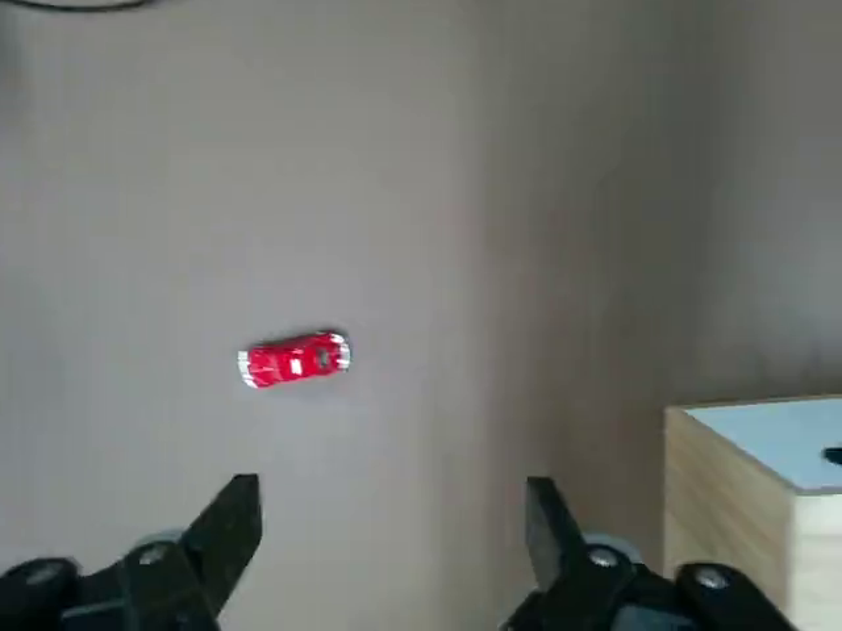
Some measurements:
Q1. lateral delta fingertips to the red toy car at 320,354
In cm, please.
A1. 10.9 cm to the left

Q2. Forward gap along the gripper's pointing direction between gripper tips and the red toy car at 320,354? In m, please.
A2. 0.393 m

